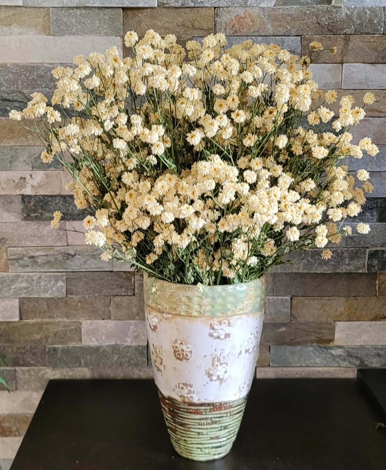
Q: How broad is the ceramic vase at (204, 359) in centimeters? Tell me briefly.
A: Probably around 17.0 cm.
Q: Tell me the distance between the camera and the gray stone tile at (300, 20). I need it in centimeters. Tell me briefly.
A: Around 130.9 cm.
Q: How long would the gray stone tile at (300, 20) be if I held it up to a ruler in centimeters? Answer in a sentence.
A: I'd guess 31.5 cm.
Q: How far does the camera sit from the foliage in vase at (204, 154) in centimeters? Tell me briefly.
A: About 105.4 cm from the camera.
Q: How much distance lies between the gray stone tile at (300, 20) and the foliage in vase at (204, 154), point to point in centimeters? Tell me briefly.
A: Around 42.4 cm.
